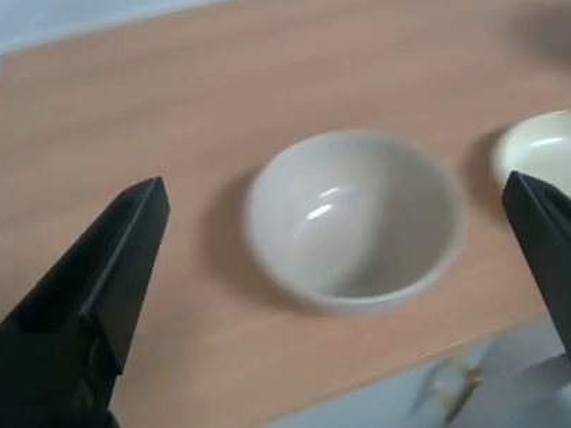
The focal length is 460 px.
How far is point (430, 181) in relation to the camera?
0.322 metres

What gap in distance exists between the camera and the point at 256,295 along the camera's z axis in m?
0.337

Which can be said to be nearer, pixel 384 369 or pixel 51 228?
pixel 384 369

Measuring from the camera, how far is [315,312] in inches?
12.72

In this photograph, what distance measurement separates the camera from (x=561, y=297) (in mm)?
93

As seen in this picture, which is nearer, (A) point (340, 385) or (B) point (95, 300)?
(B) point (95, 300)

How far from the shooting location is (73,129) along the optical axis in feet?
1.602

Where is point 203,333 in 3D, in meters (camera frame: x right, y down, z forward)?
(-0.056, 0.083, 0.321)

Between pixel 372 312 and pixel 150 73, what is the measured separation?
0.401 meters

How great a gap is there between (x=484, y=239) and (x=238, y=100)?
293 millimetres

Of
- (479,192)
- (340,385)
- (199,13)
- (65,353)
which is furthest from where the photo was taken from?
(199,13)

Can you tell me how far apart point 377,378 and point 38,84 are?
0.515 meters

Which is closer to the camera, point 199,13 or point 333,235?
point 333,235

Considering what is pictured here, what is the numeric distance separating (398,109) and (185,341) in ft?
1.009

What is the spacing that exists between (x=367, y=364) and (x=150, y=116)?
1.131 feet

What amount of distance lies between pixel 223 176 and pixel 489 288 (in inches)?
9.58

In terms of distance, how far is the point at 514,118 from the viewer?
0.441 meters

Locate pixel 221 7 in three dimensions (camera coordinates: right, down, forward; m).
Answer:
(-0.090, -0.296, 0.652)

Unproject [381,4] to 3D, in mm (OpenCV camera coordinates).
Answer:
(134, -291, 623)

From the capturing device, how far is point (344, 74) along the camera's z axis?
516 millimetres

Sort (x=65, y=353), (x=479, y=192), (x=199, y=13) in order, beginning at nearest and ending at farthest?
1. (x=65, y=353)
2. (x=479, y=192)
3. (x=199, y=13)

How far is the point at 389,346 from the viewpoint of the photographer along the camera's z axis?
0.302 m

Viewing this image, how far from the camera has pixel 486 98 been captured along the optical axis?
0.465m
